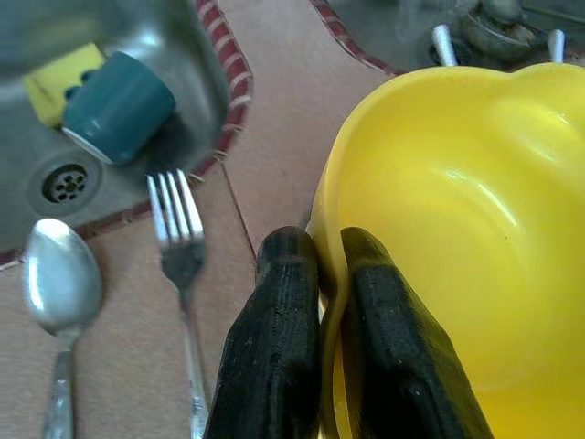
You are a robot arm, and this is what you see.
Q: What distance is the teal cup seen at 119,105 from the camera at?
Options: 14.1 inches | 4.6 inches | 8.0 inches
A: 14.1 inches
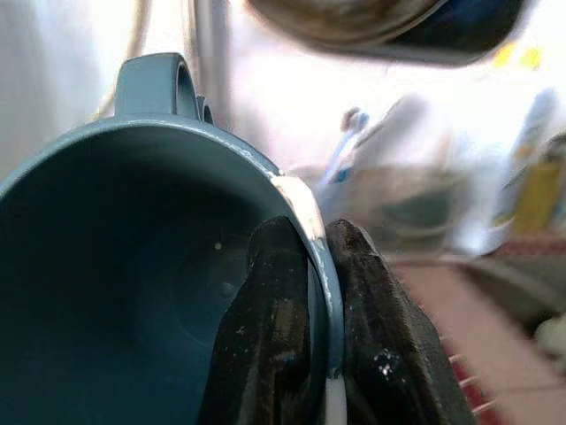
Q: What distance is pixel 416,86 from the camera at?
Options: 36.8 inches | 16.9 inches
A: 16.9 inches
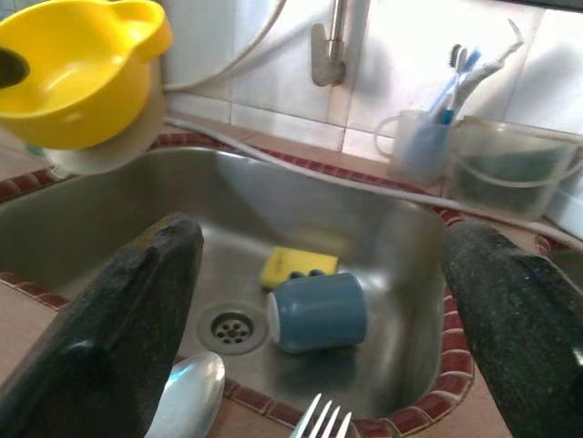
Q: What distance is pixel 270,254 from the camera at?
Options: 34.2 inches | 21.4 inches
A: 21.4 inches
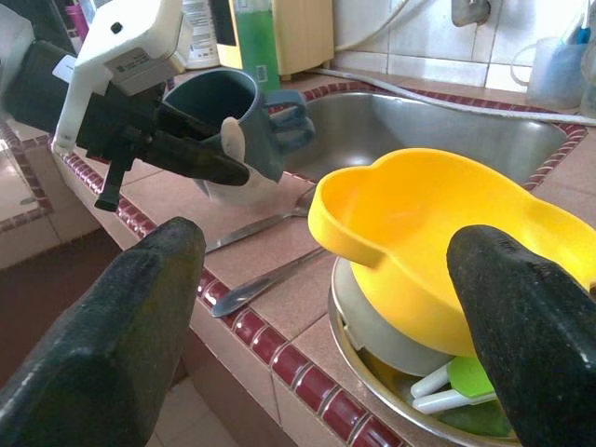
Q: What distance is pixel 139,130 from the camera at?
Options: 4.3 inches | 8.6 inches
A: 8.6 inches
